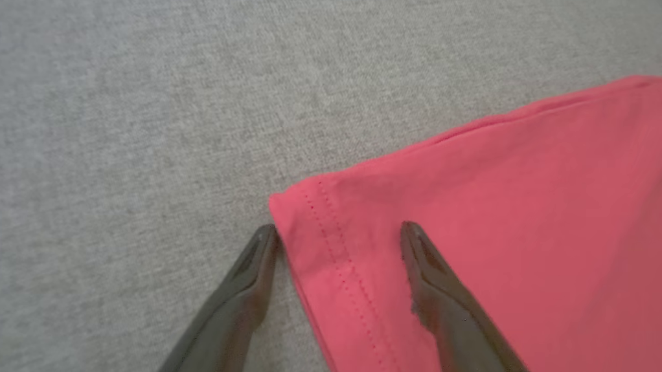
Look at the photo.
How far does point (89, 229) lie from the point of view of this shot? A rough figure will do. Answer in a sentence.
The estimated depth of point (89, 229) from the camera is 0.09 m.
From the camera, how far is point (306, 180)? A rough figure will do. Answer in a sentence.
From the viewpoint of this photo, point (306, 180) is 0.10 m away.
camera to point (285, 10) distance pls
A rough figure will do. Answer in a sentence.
From the lens, point (285, 10) is about 0.13 m away.
